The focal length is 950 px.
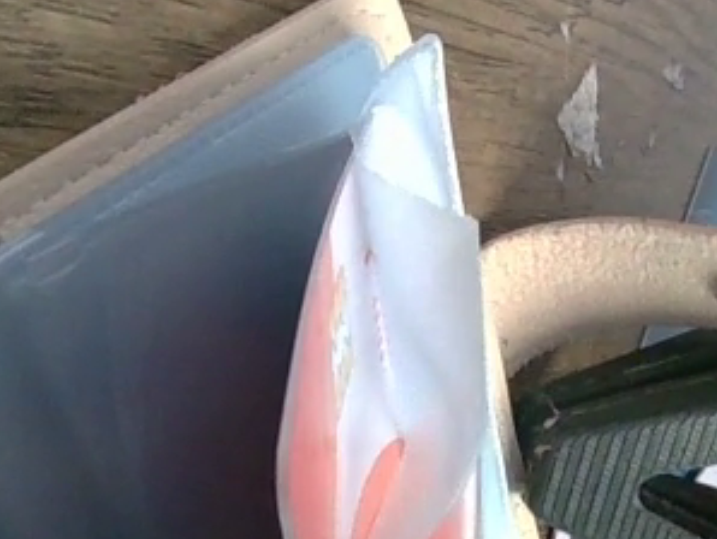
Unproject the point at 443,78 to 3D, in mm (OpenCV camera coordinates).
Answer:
(11, -24, 123)

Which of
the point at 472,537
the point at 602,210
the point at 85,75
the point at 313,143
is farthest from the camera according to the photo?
the point at 602,210

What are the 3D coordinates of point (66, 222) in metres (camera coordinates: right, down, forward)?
(-0.025, -0.004, 0.081)

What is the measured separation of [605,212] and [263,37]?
0.290 feet

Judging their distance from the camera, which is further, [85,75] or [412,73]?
[412,73]

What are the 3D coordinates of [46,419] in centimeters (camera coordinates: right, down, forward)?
(-2.7, 1.3, 8.0)

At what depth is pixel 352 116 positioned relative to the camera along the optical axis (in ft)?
0.368

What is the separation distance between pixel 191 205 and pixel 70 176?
0.044 feet

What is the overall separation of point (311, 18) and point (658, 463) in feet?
0.254

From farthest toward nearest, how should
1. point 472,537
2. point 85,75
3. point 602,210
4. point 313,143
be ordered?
point 602,210
point 472,537
point 313,143
point 85,75

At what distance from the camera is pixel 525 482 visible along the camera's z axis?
13.9 cm

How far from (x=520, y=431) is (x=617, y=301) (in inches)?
0.94

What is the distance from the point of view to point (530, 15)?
0.146m

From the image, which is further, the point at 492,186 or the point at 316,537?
the point at 492,186

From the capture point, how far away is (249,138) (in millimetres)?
99

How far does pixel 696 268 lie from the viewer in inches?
5.02

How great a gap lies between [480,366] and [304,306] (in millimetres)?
33

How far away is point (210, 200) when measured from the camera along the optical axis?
9.4 cm

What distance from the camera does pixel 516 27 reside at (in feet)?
0.469

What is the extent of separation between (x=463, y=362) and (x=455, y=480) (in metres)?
0.015

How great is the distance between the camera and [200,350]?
0.094 metres

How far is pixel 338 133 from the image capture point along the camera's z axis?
0.110 metres

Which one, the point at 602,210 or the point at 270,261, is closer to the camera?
the point at 270,261
